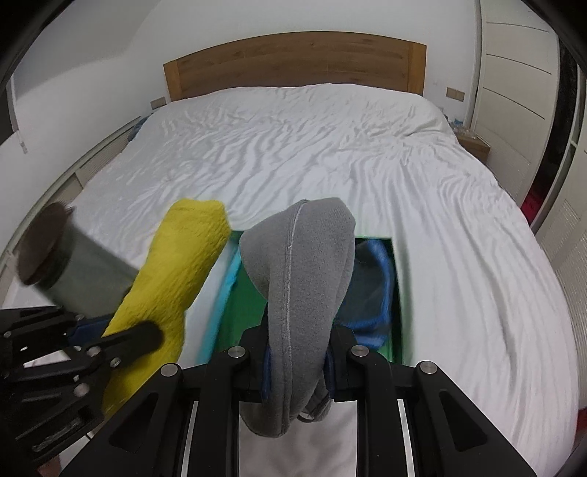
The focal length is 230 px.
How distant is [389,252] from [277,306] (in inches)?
12.00

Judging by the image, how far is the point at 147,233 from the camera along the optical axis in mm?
427

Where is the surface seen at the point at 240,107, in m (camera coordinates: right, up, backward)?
(-0.283, 0.710, -0.939)

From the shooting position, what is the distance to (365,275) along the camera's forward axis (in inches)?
11.47

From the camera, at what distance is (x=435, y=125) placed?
0.772m

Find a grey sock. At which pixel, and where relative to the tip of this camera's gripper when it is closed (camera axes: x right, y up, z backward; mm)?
(301, 257), offset (1, 34, 38)

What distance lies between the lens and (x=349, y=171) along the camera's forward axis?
0.528 meters

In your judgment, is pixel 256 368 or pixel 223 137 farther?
pixel 223 137

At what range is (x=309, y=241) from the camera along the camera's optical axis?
0.095 metres

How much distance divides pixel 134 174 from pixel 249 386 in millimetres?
902

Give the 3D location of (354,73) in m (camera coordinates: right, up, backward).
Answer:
(0.376, 1.159, -1.116)

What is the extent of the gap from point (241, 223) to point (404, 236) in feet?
0.987

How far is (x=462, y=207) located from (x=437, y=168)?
0.591ft

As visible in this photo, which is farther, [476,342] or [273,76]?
[273,76]

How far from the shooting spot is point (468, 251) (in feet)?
1.099

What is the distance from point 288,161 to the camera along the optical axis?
0.575 m

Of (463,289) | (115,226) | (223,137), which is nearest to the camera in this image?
(463,289)

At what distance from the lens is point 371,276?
11.45 inches

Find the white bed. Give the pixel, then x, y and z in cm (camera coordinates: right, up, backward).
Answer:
[312, 146], at (4.6, 31.6, -63.8)
